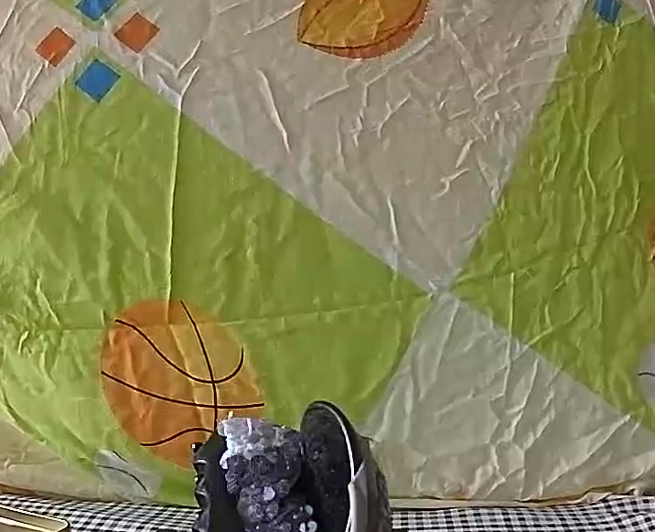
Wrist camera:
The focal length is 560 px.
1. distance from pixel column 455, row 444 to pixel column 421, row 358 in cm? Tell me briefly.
Looks like 8.8 centimeters.
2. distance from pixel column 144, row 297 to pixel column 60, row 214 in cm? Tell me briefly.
Looks like 12.1 centimeters.
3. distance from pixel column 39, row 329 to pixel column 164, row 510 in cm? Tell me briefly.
Looks like 21.9 centimeters.
